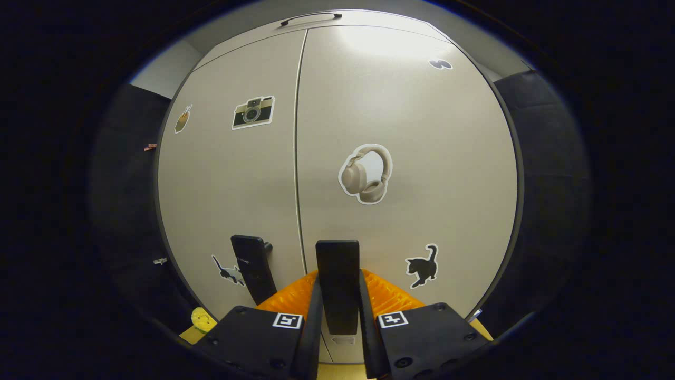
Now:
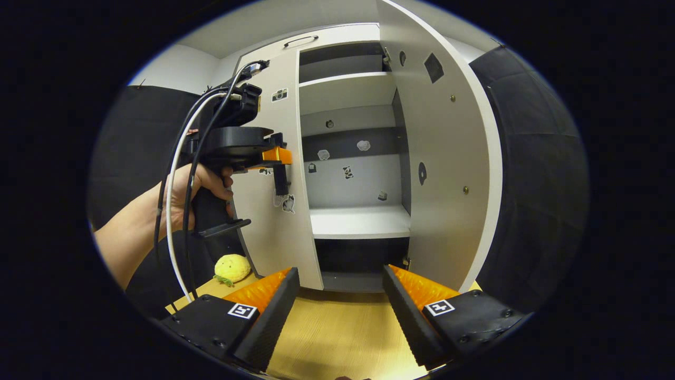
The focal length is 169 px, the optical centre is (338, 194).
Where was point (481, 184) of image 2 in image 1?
moved
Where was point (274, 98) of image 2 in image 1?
[232, 114]
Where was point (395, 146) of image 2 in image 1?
hidden
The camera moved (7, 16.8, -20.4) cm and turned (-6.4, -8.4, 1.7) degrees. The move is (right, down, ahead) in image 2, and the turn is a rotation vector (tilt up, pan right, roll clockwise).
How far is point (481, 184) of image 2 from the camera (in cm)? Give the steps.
In image 1: it moved, so can't triangulate
Depth by eye ~ 9.5 cm
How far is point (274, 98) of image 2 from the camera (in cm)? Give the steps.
In image 1: (232, 114)
Lens distortion: too large to triangulate
Depth by eye ~ 33.2 cm
